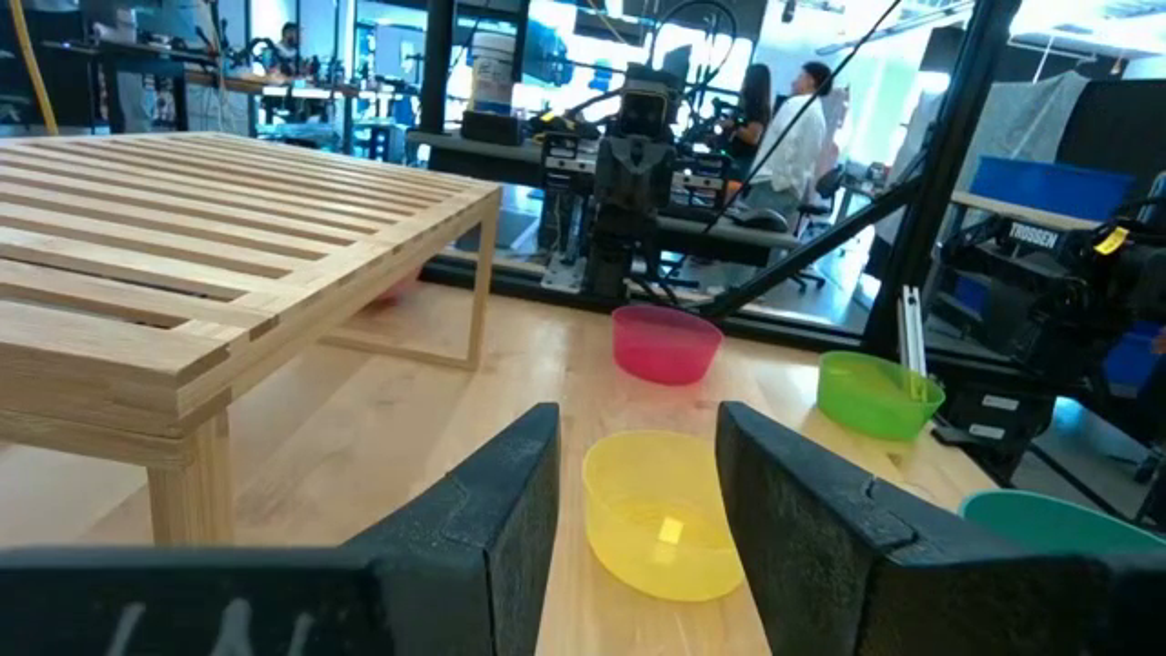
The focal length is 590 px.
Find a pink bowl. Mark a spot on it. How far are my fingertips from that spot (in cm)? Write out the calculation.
Where the fingertips would meet: at (642, 437), depth ≈ 11.0 cm
Pink bowl: at (669, 328), depth ≈ 66.9 cm
Ahead = object depth − fingertip depth = 66.9 − 11.0 = 55.9 cm
Right of the fingertips ≈ 8.2 cm
Down from the fingertips ≈ -2.5 cm
Straight-line distance = √(ahead² + right² + down²) = √(55.9² + 8.2² + (-2.5)²) = 56.6 cm
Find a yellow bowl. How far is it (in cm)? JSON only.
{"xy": [662, 554], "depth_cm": 30.9}
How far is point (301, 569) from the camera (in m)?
0.035
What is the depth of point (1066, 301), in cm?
74.5
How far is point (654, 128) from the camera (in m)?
0.585
